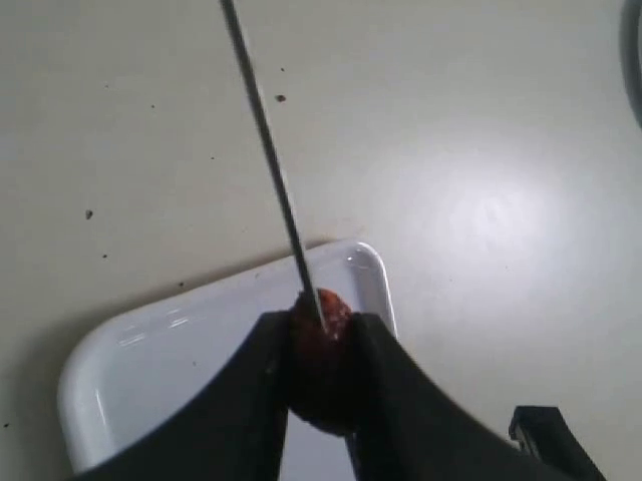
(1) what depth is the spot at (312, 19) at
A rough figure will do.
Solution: 31 centimeters
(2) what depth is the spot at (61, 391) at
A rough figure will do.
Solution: 21 centimeters
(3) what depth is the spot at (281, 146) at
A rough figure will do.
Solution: 29 centimeters
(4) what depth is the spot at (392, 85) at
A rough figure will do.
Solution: 36 centimeters
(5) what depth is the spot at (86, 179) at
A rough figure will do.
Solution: 22 centimeters
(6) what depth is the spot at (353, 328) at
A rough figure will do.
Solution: 11 centimeters
